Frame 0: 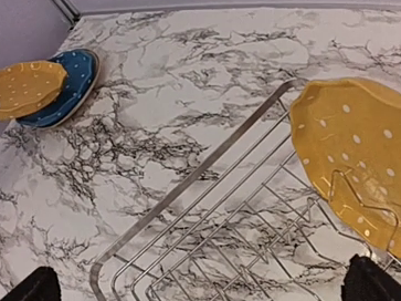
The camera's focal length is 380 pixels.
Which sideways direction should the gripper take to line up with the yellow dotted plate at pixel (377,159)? right
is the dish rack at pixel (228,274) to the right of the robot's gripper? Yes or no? yes
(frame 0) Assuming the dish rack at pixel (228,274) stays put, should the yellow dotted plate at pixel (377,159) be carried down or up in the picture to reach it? down
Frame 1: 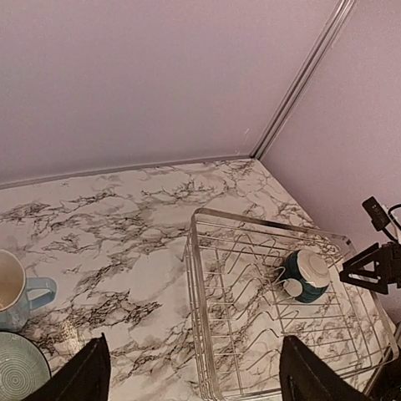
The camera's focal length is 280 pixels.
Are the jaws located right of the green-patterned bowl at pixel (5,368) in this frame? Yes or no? yes
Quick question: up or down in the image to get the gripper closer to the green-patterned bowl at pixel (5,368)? down
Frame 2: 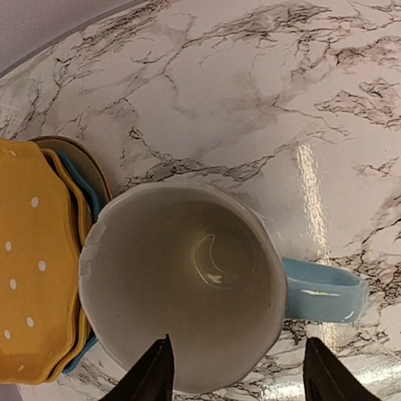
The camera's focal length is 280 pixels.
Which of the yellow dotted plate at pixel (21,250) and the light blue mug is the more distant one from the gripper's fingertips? the yellow dotted plate
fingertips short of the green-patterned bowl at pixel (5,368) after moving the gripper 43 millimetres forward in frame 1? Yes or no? yes
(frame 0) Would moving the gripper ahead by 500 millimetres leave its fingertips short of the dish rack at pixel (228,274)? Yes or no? no
